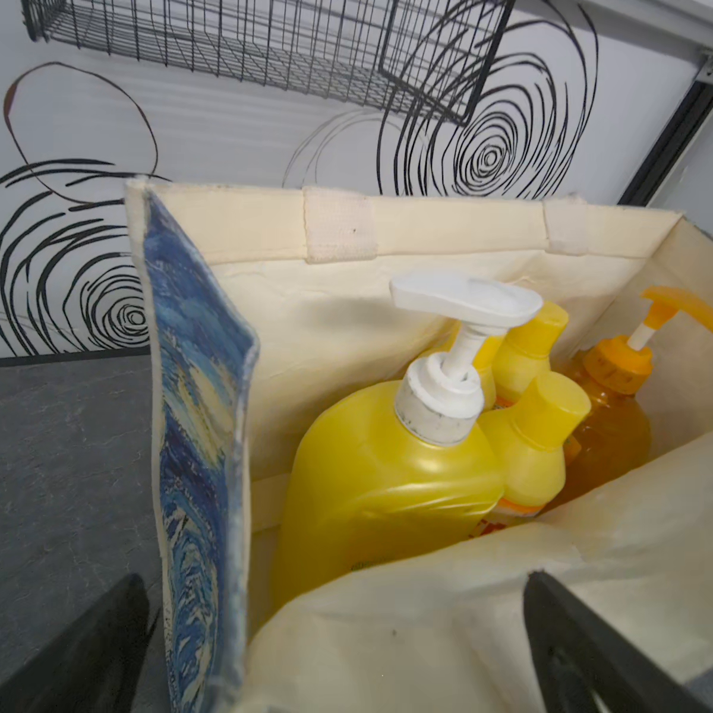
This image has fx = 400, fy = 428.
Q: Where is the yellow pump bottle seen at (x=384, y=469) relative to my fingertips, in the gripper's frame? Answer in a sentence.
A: Move the gripper 21 mm right, 29 mm down and 71 mm forward.
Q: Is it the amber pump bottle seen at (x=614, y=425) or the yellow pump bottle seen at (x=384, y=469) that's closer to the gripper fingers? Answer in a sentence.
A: Out of the amber pump bottle seen at (x=614, y=425) and the yellow pump bottle seen at (x=384, y=469), the TCP is closer to the yellow pump bottle.
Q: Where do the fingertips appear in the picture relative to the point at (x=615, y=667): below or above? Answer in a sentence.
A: The fingertips appear above the point at (x=615, y=667) in the picture.
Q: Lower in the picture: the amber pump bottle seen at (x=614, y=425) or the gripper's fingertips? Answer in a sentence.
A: The gripper's fingertips are lower in the picture.
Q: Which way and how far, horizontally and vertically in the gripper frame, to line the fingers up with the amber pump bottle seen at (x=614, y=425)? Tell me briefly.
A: Move the gripper 191 mm right and 71 mm down.
